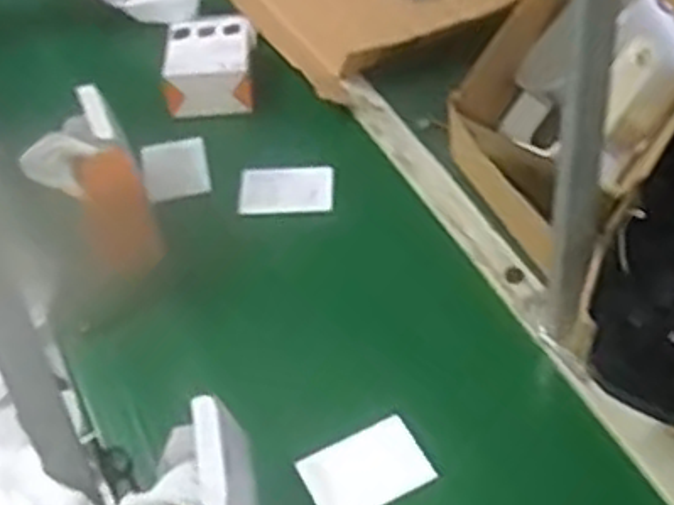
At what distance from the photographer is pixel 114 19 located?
150.7 centimetres

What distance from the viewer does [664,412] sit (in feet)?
2.320

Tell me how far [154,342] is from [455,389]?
0.284 m

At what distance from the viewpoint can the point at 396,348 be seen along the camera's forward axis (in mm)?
998

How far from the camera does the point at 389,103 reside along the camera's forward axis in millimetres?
1195

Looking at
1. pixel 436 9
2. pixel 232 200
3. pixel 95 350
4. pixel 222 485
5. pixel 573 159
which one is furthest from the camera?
pixel 436 9

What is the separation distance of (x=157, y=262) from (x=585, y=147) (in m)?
0.467

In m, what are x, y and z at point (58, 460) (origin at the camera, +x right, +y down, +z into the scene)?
(-0.205, 0.152, 0.769)

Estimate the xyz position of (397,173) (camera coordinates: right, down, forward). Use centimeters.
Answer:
(6.6, -8.6, 109.0)

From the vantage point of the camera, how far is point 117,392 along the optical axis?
912 mm

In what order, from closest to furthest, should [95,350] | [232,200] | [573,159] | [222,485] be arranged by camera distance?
[222,485], [573,159], [95,350], [232,200]

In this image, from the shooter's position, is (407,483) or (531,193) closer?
(407,483)

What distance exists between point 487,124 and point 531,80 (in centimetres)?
6.1

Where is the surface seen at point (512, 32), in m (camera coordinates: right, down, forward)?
(0.163, -0.204, 0.926)

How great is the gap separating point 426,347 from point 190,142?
1.214 feet

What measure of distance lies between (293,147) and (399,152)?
0.122 meters

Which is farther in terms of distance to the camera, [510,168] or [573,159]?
[510,168]

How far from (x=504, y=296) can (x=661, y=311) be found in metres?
0.231

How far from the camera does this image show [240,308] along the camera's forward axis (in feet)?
3.327

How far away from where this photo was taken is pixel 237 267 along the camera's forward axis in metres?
1.051

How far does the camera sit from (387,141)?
3.674 ft

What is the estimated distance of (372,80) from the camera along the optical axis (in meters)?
1.206
